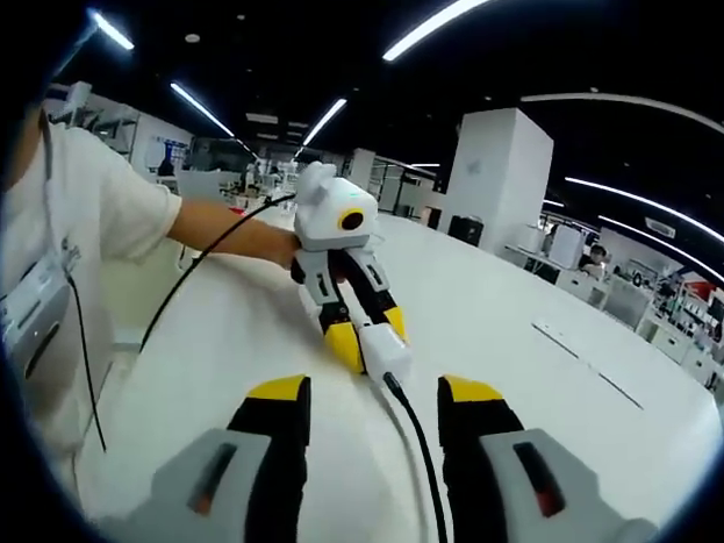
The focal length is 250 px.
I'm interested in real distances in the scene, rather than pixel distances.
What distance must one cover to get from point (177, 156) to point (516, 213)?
7483 millimetres

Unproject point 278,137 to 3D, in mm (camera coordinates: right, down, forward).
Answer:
(-2444, -3835, 6020)

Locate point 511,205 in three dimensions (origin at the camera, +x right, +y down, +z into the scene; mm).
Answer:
(1857, -834, 2567)

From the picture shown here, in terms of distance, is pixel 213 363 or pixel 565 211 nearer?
pixel 213 363

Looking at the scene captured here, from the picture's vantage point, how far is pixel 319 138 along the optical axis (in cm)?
569.0

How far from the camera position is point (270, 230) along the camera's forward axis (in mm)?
317

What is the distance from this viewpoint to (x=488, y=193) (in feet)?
8.716

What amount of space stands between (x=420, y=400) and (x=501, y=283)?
1.917 ft

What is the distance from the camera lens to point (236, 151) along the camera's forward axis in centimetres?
517.0

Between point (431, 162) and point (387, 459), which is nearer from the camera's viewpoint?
point (387, 459)

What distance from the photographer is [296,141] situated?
230.37 inches

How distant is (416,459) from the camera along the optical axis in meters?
0.127

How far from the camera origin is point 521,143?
7.569ft

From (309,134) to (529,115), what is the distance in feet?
16.277

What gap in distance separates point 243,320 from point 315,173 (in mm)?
172

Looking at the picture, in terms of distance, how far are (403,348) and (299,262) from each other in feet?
0.426

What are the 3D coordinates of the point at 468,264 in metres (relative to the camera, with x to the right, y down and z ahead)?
(0.363, -0.024, 0.780)

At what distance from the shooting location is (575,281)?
156.0 cm

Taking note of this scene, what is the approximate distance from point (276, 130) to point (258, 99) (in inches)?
63.13

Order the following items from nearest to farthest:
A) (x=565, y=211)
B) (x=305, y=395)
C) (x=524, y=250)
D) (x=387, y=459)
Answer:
(x=305, y=395) → (x=387, y=459) → (x=524, y=250) → (x=565, y=211)

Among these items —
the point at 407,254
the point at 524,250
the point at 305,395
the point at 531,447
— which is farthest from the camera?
the point at 524,250

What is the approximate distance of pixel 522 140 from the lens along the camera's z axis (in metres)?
2.293

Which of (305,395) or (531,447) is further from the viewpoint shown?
(305,395)
